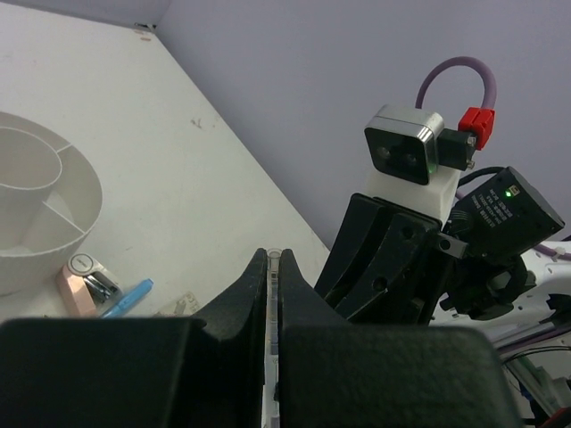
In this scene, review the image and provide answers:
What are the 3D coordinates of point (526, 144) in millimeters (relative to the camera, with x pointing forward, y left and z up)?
(606, -415, 128)

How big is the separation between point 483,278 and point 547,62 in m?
0.483

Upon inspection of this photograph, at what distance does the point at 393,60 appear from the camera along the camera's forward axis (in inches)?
25.63

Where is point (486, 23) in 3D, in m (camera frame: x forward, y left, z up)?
(0.579, -0.330, 0.325)

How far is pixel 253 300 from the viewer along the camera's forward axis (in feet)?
0.304

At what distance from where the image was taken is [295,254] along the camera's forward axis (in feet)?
2.203

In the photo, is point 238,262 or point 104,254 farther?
point 238,262

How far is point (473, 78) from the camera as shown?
0.608 m

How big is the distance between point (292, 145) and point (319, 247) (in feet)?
0.767

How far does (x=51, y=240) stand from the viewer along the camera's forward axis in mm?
304

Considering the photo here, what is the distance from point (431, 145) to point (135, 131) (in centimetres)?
49.8

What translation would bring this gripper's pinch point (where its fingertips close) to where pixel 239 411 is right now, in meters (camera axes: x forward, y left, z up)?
(-0.079, 0.002, -0.014)

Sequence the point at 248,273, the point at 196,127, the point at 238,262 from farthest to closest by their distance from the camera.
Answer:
1. the point at 196,127
2. the point at 238,262
3. the point at 248,273

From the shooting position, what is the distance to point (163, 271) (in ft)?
1.456

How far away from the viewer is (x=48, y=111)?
1.511ft

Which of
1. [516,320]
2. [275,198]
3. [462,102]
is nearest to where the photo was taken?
[516,320]

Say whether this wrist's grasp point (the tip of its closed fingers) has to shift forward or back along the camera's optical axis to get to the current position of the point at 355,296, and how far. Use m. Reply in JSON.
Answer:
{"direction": "forward", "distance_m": 0.045}

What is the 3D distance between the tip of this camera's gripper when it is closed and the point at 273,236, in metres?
0.508

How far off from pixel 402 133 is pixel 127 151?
45.2 centimetres

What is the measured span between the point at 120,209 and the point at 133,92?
0.267 metres

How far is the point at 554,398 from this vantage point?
1.137 meters

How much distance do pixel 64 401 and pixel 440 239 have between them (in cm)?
20.1

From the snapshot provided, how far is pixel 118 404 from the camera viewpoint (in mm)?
30

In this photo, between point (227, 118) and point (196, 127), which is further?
point (227, 118)

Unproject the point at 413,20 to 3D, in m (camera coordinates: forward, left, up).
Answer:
(0.620, -0.221, 0.353)

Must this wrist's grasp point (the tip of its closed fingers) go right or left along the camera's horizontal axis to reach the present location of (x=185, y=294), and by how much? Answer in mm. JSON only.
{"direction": "left", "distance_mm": 123}

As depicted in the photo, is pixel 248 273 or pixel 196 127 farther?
pixel 196 127
